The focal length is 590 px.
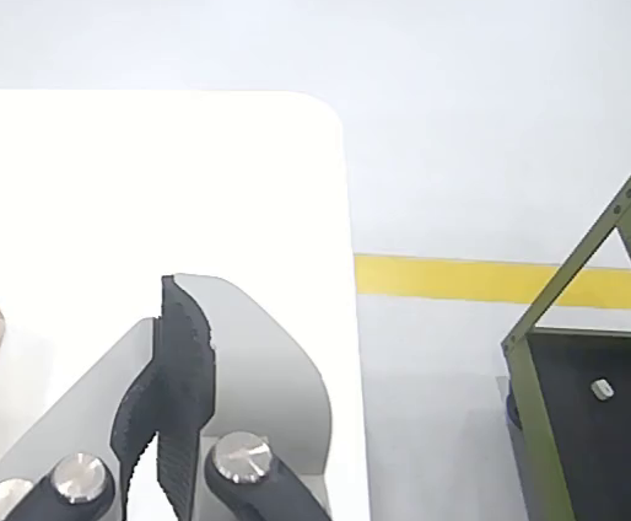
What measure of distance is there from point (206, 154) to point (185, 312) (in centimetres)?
42.2

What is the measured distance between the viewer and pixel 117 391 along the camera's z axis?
0.324ft

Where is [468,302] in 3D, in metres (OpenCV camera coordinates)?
(0.287, 0.084, 1.229)

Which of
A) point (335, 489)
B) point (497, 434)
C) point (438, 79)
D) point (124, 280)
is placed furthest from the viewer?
point (438, 79)

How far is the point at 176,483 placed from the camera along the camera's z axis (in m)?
0.11

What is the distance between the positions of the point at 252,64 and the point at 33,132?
1.20 m

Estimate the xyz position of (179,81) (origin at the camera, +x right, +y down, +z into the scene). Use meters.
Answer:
(-0.360, -0.473, 1.564)

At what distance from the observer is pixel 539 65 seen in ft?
5.75

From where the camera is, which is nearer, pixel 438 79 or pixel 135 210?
pixel 135 210

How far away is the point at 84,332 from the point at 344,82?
4.444 ft

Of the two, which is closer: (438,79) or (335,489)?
(335,489)

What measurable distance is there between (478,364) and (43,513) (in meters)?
1.13

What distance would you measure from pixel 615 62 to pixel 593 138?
347mm

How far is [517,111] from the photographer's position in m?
1.62

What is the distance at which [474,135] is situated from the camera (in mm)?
1544

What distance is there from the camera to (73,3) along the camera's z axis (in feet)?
5.74

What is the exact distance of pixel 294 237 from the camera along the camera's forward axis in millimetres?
463

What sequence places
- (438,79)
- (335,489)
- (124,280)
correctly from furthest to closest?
(438,79) > (124,280) > (335,489)

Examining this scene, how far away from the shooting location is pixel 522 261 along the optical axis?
4.308ft

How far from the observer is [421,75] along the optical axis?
1677 mm

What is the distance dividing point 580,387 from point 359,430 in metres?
0.75

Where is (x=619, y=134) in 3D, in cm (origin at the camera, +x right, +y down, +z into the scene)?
(71.5, -29.8, 161.0)
